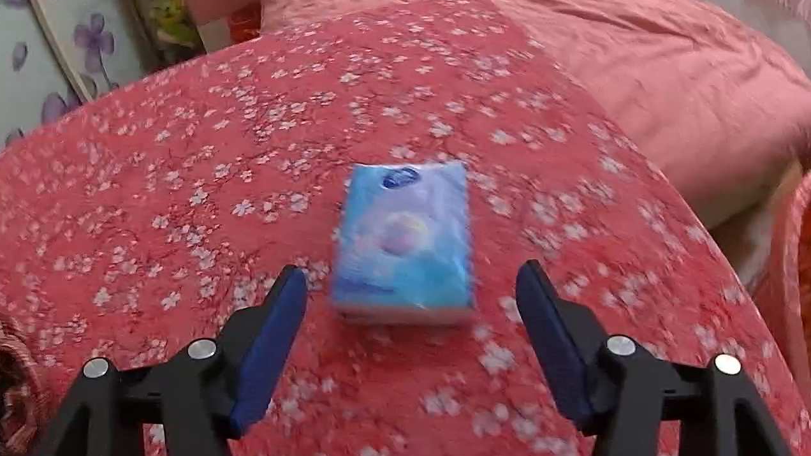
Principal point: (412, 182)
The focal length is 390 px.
Can you work out the 3D position of the blue tissue pack relative to the camera? Please use x right, y up, z forward and give the numbers in meters.
Answer: [-0.004, -0.023, 0.145]
